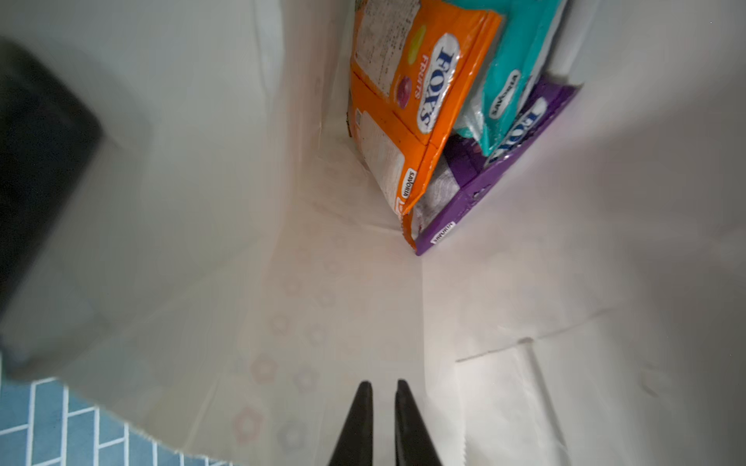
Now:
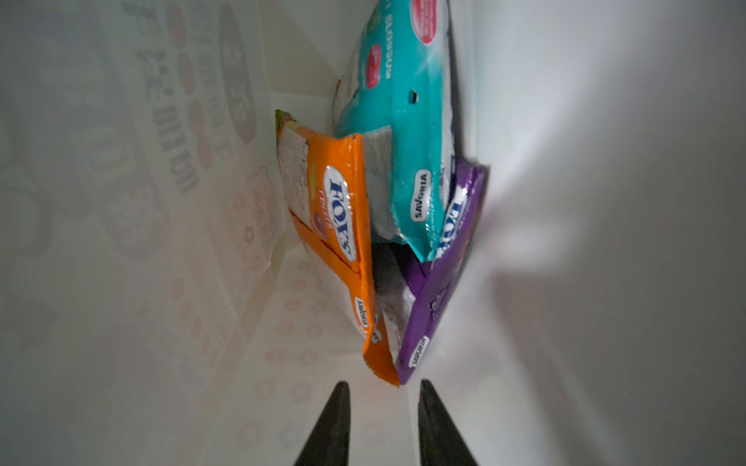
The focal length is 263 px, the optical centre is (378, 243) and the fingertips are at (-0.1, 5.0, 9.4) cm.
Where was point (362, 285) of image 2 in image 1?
[424, 158]
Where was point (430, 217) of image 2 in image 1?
[502, 118]
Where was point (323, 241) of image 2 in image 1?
[393, 111]
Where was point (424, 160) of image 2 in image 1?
[520, 62]
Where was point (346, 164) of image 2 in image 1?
[468, 37]
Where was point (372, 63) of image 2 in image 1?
out of view
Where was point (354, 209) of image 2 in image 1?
[454, 84]
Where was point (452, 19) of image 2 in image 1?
out of view
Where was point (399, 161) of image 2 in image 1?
[501, 54]
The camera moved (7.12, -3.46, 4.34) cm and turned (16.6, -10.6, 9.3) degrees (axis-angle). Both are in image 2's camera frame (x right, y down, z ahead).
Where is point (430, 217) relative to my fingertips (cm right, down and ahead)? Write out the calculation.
In image 1: (502, 118)
Lens distortion: small
Without the rotation = (502, 118) rotated by (-16.6, 10.6, -9.3) degrees = (534, 173)
Disparity in x = 534 - 430 = 104 px
Pixels from centre = 534 - 378 = 156 px
Depth = (focal length * move right - pixels from centre * move ahead) / disparity = (263 * 7.12 - 156 * 4.34) / 104 = (1872.56 - 677.04) / 104 = 1195.52 / 104 = 11.5 cm
Right of the camera = (x - centre x) * depth / focal length = (430 - 378) * 11.5 / 263 = 2.3 cm
Down from the camera = (y - centre y) * depth / focal length = (217 - 243) * 11.5 / 263 = -1.1 cm
Offset = (right, down, depth) - fingertips = (2.3, -1.1, 11.5) - (-0.1, 5.0, 9.4) = (2.4, -6.1, 2.1) cm
Is that point where the fingertips would close? no
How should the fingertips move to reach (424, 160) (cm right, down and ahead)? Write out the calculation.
In image 1: (520, 62)
Lens distortion: small
Without the rotation = (520, 62) rotated by (-16.6, 10.6, -9.3) degrees = (536, 123)
Disparity in x = 536 - 424 = 112 px
Pixels from centre = 536 - 378 = 158 px
Depth = (focal length * move right - pixels from centre * move ahead) / disparity = (263 * 7.12 - 158 * 4.34) / 112 = (1872.56 - 685.72) / 112 = 1186.84 / 112 = 10.6 cm
Right of the camera: about 1.8 cm
Down from the camera: about -3.1 cm
Offset = (right, down, depth) - fingertips = (1.8, -3.1, 10.6) - (-0.1, 5.0, 9.4) = (1.9, -8.1, 1.2) cm
Is that point where the fingertips would close? no
